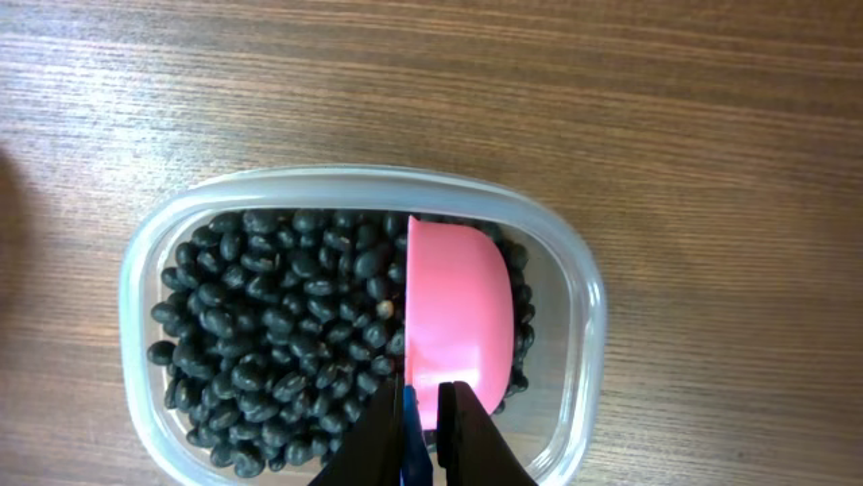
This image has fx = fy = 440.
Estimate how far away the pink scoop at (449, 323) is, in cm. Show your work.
Actual size ~ 3.4 cm
Opposite edges: (405, 323), (511, 324)
Size in the image = sqrt((511 - 405)**2 + (324 - 323)**2) = 106 px
Depth = focal length * actual size / size in the image = 440 * 3.4 / 106 = 14.1 cm
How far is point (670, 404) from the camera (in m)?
0.218
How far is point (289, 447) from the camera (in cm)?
15.5
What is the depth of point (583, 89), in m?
0.195
